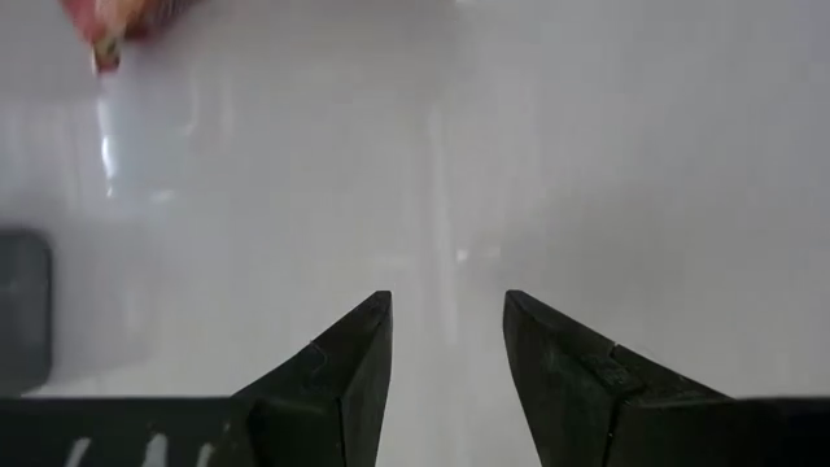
For the tool tip to get to the red packet, move it 7.2 inches left, 3.5 inches up and 6.5 inches forward.
